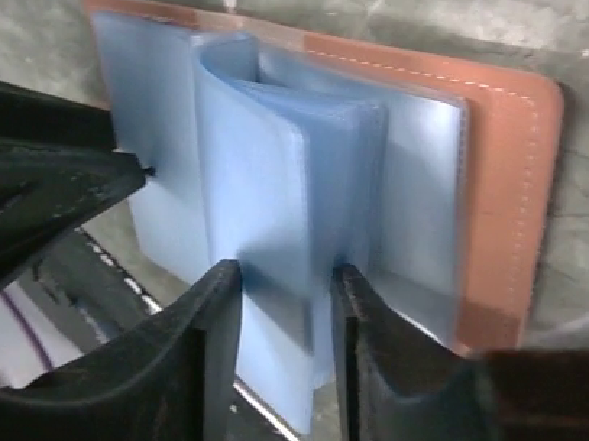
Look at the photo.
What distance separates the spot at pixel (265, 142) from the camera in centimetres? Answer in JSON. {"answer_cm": 13.3}
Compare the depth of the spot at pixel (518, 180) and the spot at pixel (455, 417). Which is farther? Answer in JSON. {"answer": "spot at pixel (518, 180)"}
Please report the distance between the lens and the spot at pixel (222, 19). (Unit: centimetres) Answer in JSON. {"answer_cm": 15.3}
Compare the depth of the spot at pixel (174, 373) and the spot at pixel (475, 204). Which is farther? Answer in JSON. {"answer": "spot at pixel (475, 204)"}
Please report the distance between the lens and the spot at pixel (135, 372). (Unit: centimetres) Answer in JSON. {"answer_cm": 7.9}
